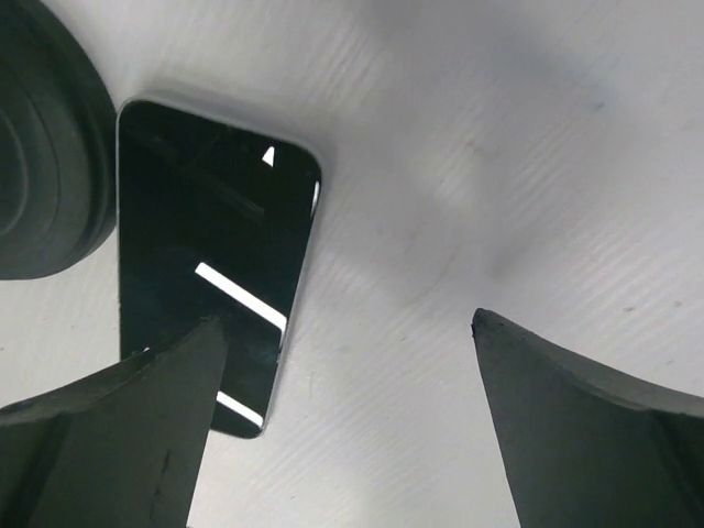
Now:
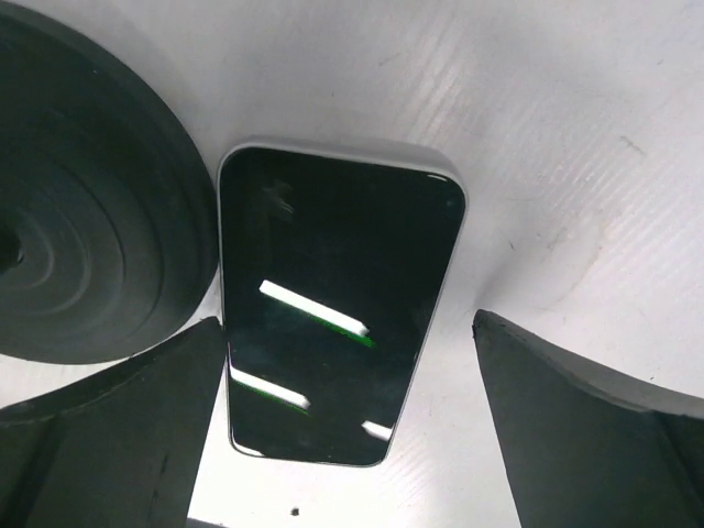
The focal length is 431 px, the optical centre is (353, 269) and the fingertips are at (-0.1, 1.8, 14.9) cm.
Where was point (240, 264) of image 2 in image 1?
[134, 207]
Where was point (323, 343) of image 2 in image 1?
[203, 294]
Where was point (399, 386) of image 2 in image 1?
[272, 353]
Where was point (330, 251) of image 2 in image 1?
[208, 206]
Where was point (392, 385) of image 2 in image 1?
[266, 351]
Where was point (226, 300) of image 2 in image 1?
[120, 239]
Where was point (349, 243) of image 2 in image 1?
[226, 198]
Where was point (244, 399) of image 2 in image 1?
[131, 341]
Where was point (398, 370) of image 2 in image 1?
[271, 336]
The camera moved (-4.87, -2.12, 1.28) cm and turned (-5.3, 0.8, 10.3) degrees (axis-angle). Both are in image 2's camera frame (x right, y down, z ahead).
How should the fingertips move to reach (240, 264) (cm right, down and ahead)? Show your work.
Same point in image 1: (134, 207)
Lens distortion: small
With the camera's turn undone = (134, 207) rotated by (5.3, -0.8, -10.3) degrees = (112, 207)
Shift in x = 112 - 240 = -128 px
Pixels from centre = 112 - 353 = -241 px
Depth = (focal length * move right - pixels from centre * move ahead) / shift = (431 * (-4.87) - (-241) * 1.28) / (-128) = (-2098.97 - (-308.48)) / (-128) = -1790.49 / (-128) = 14.0 cm
Right of the camera = (x - centre x) * depth / focal length = (240 - 353) * 14.0 / 431 = -3.7 cm
Down from the camera = (y - centre y) * depth / focal length = (264 - 269) * 14.0 / 431 = -0.2 cm
Offset = (right, down, depth) - fingertips = (-3.7, -0.2, 14.0) - (-0.1, 1.8, 14.9) = (-3.6, -2.0, -0.9) cm
Between the fingers? no
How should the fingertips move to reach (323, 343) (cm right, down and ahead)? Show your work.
Same point in image 1: (203, 294)
Lens distortion: small
With the camera's turn undone = (203, 294) rotated by (5.3, -0.8, -10.3) degrees = (200, 281)
Shift in x = 200 - 323 = -123 px
Pixels from centre = 200 - 353 = -153 px
Depth = (focal length * move right - pixels from centre * move ahead) / shift = (431 * (-4.87) - (-153) * 1.28) / (-123) = (-2098.97 - (-195.84)) / (-123) = -1903.13 / (-123) = 15.5 cm
Right of the camera = (x - centre x) * depth / focal length = (323 - 353) * 15.5 / 431 = -1.1 cm
Down from the camera = (y - centre y) * depth / focal length = (343 - 269) * 15.5 / 431 = 2.7 cm
Offset = (right, down, depth) - fingertips = (-1.1, 2.7, 15.5) - (-0.1, 1.8, 14.9) = (-1.0, 0.9, 0.6) cm
Between the fingers? yes
